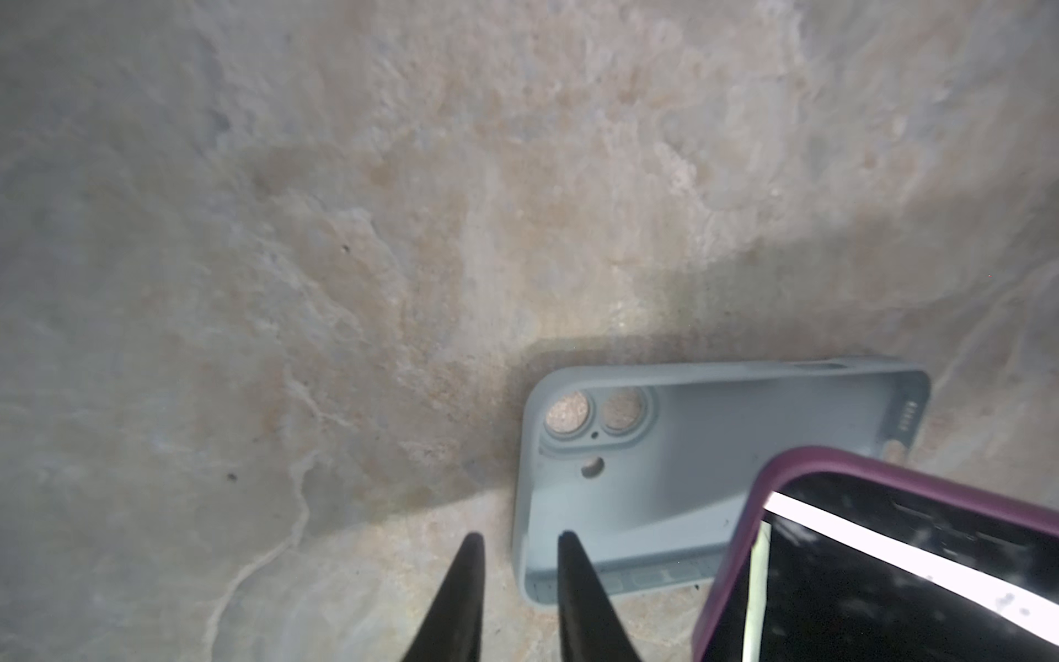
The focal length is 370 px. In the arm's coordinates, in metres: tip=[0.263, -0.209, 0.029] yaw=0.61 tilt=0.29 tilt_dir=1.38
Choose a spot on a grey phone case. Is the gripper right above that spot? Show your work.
Grey phone case: at (648, 488)
Going straight down, the gripper lands at: (502, 499)
Error right in the picture ≈ 0.050 m
Error up in the picture ≈ -0.005 m (measured parallel to the ground, though from here the point appears above the landing spot)
Picture right, in the arm's axes = (cos(yaw), sin(yaw)) = (cos(0.61), sin(0.61)) = (0.820, 0.573)
Picture up, in the arm's axes = (-sin(yaw), cos(yaw)) = (-0.573, 0.820)
Move = error right × picture right + error up × picture up = 0.050 × (0.820, 0.573) + (-0.005) × (-0.573, 0.820) = (0.044, 0.025) m
Goal = tip + move = (0.263, -0.209) + (0.044, 0.025) = (0.307, -0.184) m
Length of the move = √(0.044² + 0.025²) = 0.051 m
Lined up (within 0.02 m)? 0.051 ≥ 0.02, so no
